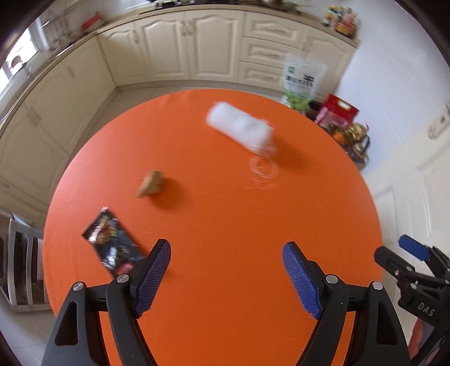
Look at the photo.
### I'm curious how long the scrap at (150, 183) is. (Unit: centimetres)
3.6cm

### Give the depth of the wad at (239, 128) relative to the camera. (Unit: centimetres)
23.9cm

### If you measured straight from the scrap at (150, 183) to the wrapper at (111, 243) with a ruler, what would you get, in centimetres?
9.3cm

